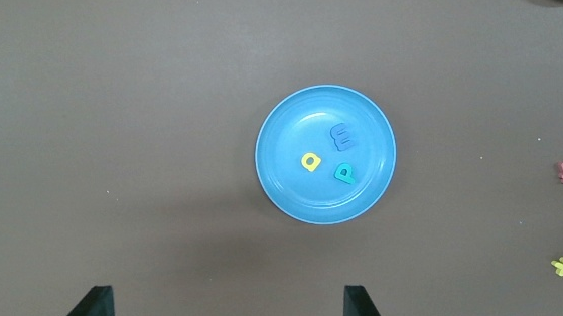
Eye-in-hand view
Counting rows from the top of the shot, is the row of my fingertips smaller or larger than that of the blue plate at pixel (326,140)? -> larger
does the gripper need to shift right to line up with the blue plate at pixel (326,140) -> yes
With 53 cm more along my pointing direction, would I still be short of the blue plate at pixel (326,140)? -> no
